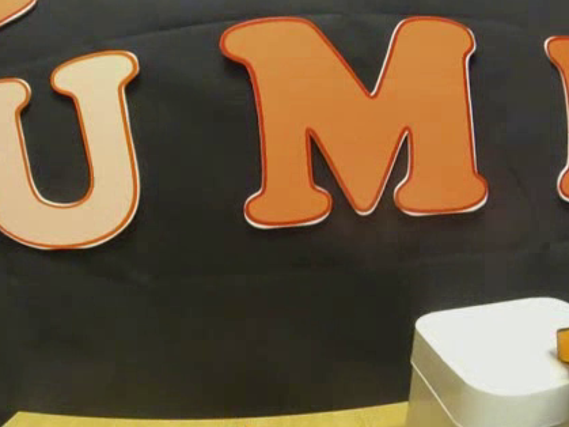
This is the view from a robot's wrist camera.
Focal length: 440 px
The camera depth at the spot at pixel x=327, y=113 is 46.6 cm.
The spot at pixel x=118, y=117 lies at roughly 45.0 cm from the camera.
Seen from the camera, the spot at pixel x=395, y=146 lies at a depth of 47.9 cm.
Seen from the camera, the spot at pixel x=341, y=378 lies at a depth of 56.1 cm.
The photo places the spot at pixel x=185, y=162 at a depth of 47.6 cm.
Looking through the camera, the spot at pixel x=160, y=38 is about 43.2 cm away.
